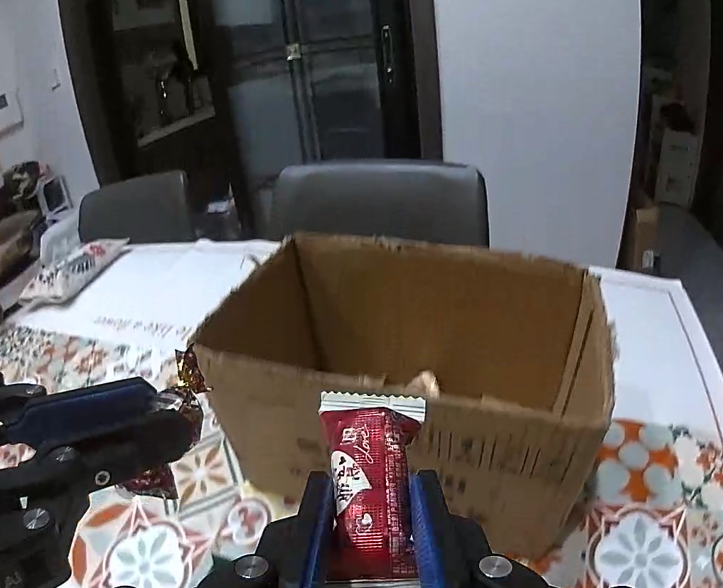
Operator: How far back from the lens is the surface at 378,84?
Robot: about 52.7 inches
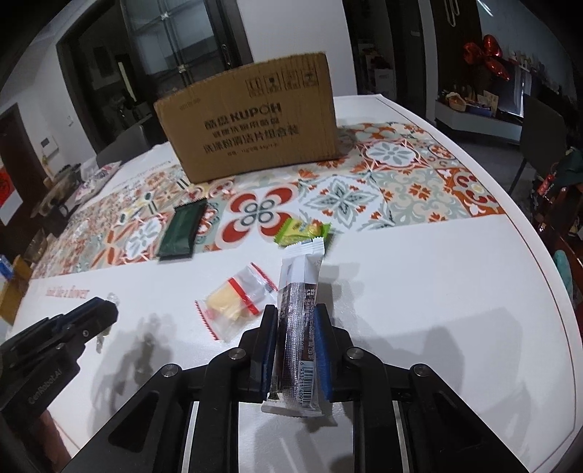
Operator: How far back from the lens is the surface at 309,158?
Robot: about 11.2 inches
